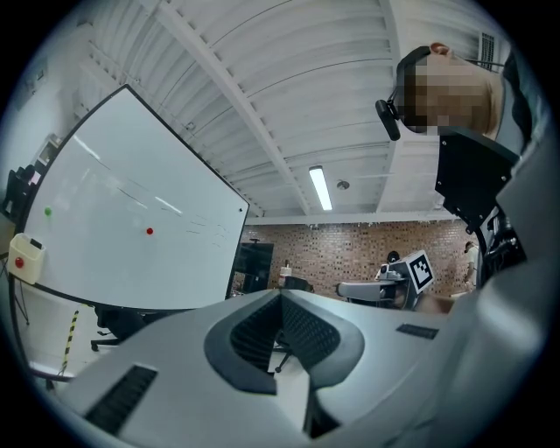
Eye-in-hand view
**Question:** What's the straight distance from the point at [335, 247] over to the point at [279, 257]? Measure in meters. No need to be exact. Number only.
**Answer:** 1.7

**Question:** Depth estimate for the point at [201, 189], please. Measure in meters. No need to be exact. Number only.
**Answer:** 0.9

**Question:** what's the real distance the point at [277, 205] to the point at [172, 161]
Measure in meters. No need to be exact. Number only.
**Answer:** 4.0

